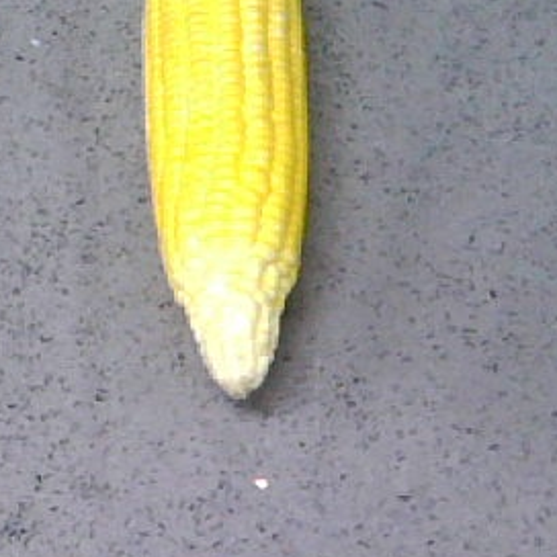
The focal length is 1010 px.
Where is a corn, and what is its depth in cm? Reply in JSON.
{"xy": [226, 25], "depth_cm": 29.3}
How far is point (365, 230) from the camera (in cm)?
31.6
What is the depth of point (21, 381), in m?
0.288
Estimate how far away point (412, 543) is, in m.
0.264
